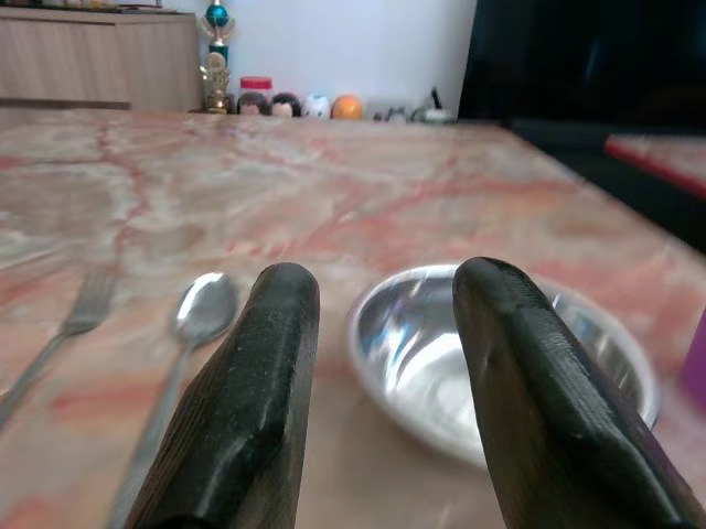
The surface at (36, 166) is at a depth of 22 in.
From the viewpoint of this photo, the surface at (87, 201) is 18 in away.
The camera sees the surface at (225, 27) at a depth of 54 in.
Relative to the camera, the surface at (185, 303) sits at a depth of 11 in.
The surface at (313, 302) lies at roughly 4 in from the camera.
From where the picture was taken, the surface at (385, 466) is about 8 in away.
The surface at (432, 131) appears at a camera distance of 34 in.
The 3D distance between the surface at (385, 466) and the surface at (225, 27) comes to 59 in.
